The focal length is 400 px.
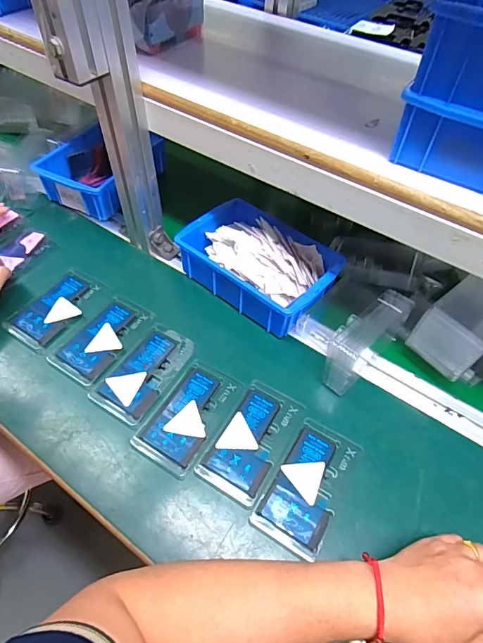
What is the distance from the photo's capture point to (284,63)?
0.613m

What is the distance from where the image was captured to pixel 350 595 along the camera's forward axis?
312 millimetres

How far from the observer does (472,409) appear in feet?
1.581

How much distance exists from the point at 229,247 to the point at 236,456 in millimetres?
265

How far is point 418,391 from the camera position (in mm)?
500

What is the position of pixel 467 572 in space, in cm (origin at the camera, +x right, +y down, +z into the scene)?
(17.7, 19.6, 31.5)

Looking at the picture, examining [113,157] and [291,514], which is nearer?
[291,514]

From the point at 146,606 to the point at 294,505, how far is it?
0.528ft

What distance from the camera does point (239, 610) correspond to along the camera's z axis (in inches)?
12.19

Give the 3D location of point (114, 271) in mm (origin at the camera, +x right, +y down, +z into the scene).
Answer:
(-187, -73, 594)

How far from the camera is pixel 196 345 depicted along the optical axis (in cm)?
51.8

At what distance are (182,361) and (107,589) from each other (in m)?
0.247

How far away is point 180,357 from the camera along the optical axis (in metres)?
0.504

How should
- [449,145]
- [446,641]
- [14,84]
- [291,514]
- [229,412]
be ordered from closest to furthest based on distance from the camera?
1. [446,641]
2. [449,145]
3. [291,514]
4. [229,412]
5. [14,84]

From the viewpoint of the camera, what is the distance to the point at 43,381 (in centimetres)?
48.2

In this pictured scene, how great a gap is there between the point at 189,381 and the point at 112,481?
135mm

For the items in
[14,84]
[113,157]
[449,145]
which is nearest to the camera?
[449,145]

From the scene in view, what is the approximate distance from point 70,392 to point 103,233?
285 millimetres

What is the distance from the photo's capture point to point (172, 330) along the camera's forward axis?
20.76 inches

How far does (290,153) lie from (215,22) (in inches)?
15.42

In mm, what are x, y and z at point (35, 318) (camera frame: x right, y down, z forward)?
(-273, -4, 534)

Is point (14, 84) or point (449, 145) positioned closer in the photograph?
point (449, 145)

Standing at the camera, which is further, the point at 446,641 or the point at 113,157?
the point at 113,157
